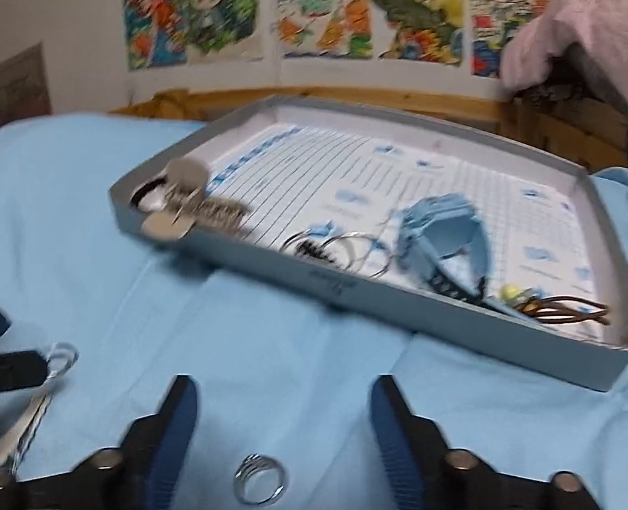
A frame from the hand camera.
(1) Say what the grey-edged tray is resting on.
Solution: The tray is resting on a light blue cloth.
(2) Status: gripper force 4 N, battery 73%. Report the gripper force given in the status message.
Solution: 4 N
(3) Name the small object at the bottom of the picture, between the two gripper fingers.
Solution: It is a silver ring.
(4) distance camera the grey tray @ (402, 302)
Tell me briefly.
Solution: 7.1 in or so.
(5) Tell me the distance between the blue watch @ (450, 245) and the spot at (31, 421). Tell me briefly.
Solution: Roughly 9.8 in.
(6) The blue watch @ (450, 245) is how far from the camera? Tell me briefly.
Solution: The camera is 8.6 in from the blue watch @ (450, 245).
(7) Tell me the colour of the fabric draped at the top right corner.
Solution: Pale pink
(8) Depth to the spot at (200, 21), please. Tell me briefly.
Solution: 40.0 in or so.
